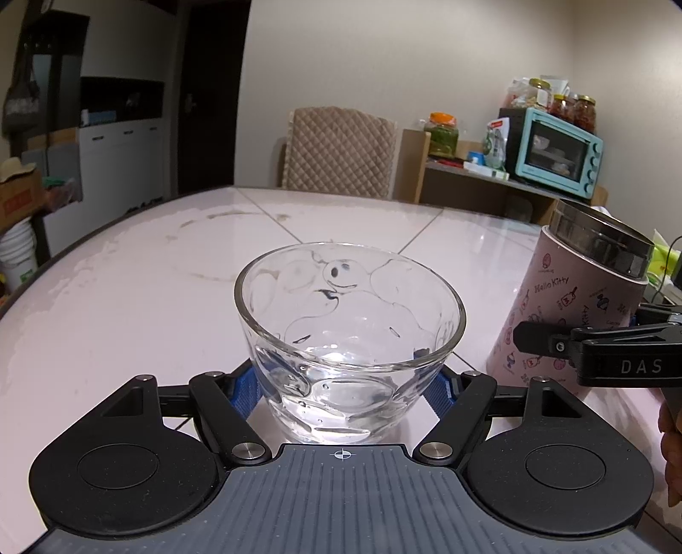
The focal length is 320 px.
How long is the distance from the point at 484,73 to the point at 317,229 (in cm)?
126.1

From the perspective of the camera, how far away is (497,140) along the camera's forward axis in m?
1.048

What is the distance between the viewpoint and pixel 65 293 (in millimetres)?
222

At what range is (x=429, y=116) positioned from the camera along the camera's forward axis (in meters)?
1.198

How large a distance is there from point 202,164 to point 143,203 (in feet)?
2.174

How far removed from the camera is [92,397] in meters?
0.141

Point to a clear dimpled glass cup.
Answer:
[347, 323]

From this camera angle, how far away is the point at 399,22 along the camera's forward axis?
997 millimetres

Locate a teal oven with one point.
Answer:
[554,156]

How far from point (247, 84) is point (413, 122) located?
72.0 centimetres

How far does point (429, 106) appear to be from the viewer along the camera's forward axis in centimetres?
117.5

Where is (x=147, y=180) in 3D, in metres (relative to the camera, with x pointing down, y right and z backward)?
(-0.813, -1.556, -2.170)

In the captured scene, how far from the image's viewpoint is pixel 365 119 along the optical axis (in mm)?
1097

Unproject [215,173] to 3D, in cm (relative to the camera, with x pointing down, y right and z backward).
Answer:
(-94.8, -109.2, -256.9)

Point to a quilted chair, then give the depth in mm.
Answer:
(339, 153), 1136 mm

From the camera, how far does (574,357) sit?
115 mm

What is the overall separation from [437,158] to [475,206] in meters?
0.387

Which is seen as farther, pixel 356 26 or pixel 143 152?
pixel 143 152

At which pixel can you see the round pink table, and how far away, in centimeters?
(128, 277), 26.6 centimeters

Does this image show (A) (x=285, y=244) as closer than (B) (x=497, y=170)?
Yes

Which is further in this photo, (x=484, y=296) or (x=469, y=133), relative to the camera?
(x=469, y=133)
